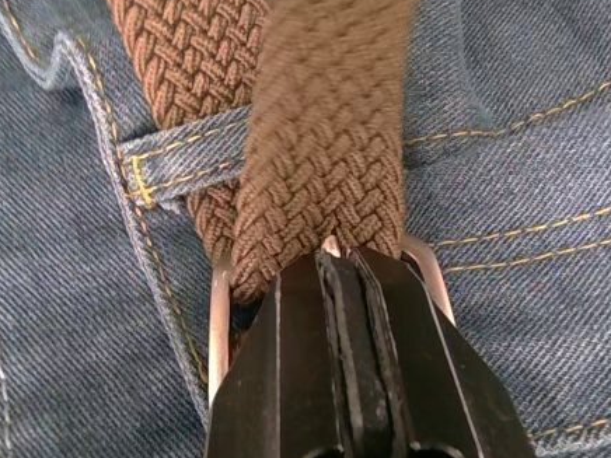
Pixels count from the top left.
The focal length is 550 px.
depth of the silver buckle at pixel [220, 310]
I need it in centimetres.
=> 8.8
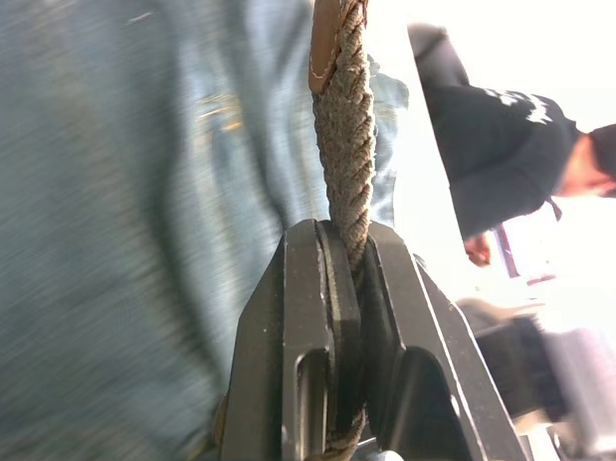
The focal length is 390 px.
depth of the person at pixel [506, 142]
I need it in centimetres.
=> 84.7
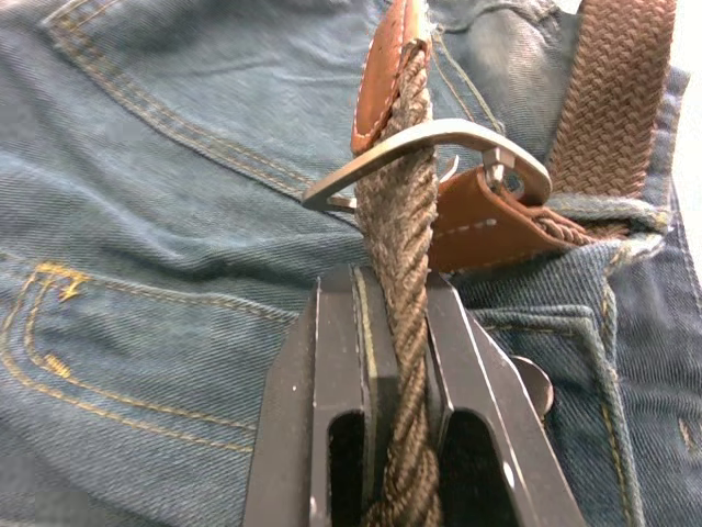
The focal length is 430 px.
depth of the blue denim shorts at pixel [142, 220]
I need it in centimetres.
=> 16.0
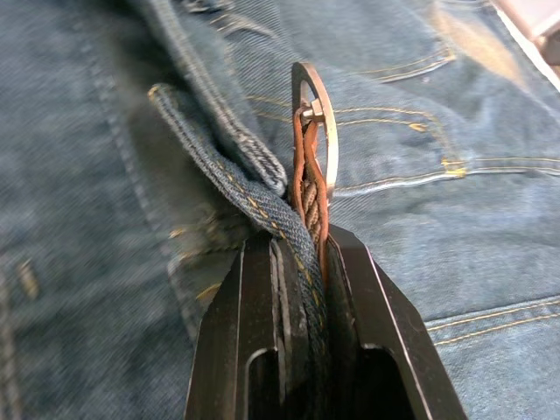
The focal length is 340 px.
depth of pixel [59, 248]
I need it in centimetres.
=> 9.2
